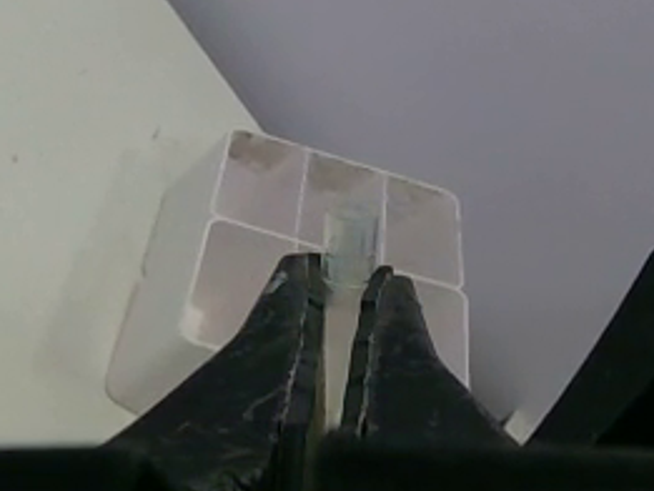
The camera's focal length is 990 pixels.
Is it more than 4 centimetres from the camera to point (x=204, y=402)?
Yes
Is it more than 30 centimetres from the camera to the tray at (x=226, y=261)?
Yes
Is it more than 72 centimetres from the camera to point (x=31, y=366)?
No
Is it more than 200 centimetres from the camera to point (x=577, y=254)?
No
Is it more than 32 centimetres from the camera to point (x=149, y=266)?
Yes
